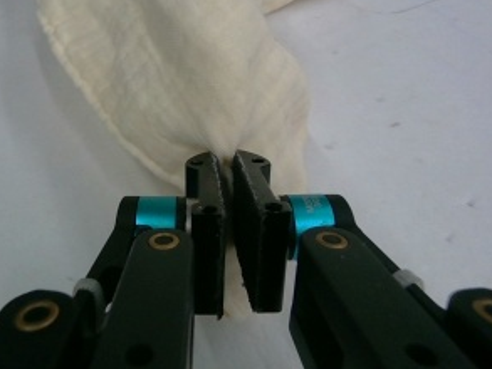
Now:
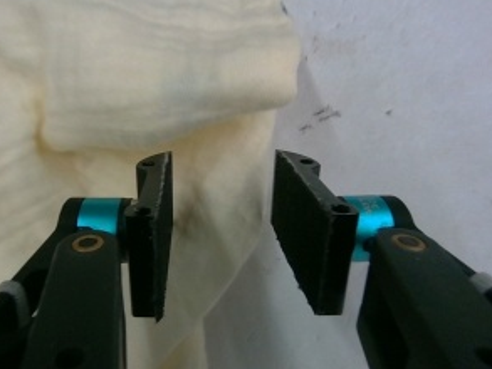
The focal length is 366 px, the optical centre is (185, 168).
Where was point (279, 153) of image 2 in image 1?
on the gripper
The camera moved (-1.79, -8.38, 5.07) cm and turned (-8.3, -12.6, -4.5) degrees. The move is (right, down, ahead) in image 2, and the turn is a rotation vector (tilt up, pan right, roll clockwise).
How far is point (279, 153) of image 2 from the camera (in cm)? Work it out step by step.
Same point in image 1: it moves with the camera, so can't triangulate
Estimated depth ≈ 9.8 cm
